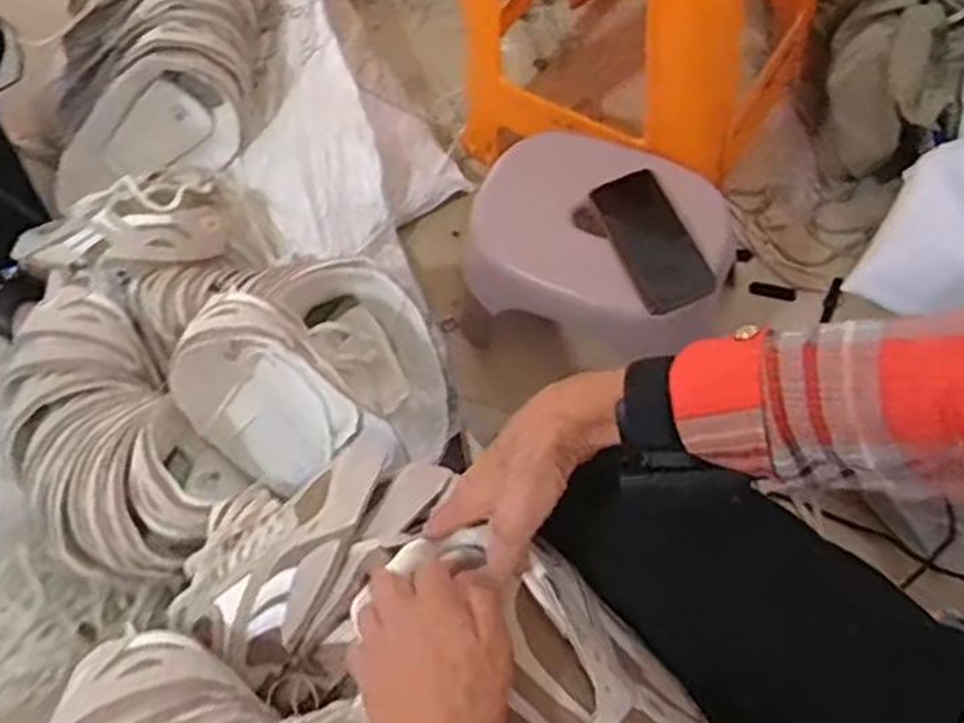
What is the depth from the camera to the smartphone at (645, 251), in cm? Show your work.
Edge pixels: (617, 178), (687, 306)
True size across the line of sight ≈ 15.2 cm
Size in the image = √((687 - 617)² + (306 - 178)²) = 146 px
Focal length ≈ 820 px
Distance from the camera = focal length · true size / size in the image = 820 · 15.2 / 146 = 85.4 cm
